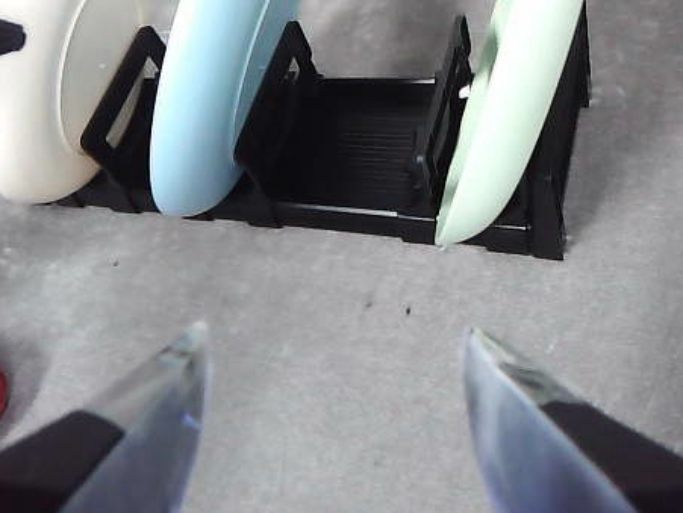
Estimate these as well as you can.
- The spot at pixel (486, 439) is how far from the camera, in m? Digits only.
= 0.118
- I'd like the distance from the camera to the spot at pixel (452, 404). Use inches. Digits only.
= 14.0
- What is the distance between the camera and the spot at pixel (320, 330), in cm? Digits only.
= 40.0
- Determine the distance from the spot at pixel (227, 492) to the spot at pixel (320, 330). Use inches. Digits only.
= 3.9
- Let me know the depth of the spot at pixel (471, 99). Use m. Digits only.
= 0.425
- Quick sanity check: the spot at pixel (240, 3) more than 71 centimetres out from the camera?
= no
